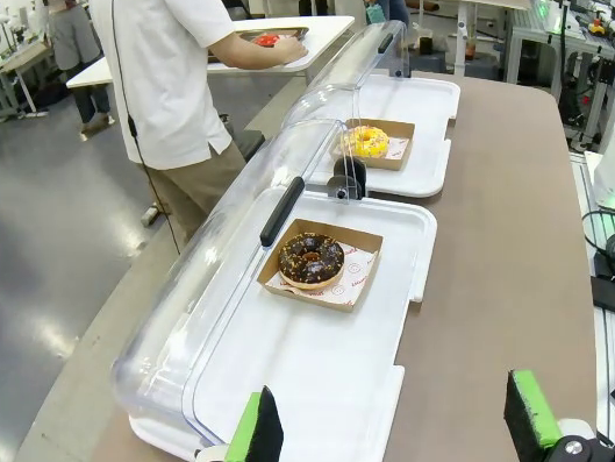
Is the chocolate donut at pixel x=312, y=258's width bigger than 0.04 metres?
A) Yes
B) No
A
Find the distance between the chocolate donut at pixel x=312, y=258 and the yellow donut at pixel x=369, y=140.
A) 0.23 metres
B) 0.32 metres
B
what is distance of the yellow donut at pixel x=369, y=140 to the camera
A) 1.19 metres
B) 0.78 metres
B
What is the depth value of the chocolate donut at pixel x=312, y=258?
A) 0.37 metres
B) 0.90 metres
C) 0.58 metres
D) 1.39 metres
C
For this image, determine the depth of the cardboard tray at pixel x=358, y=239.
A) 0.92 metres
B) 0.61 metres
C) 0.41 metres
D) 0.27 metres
B
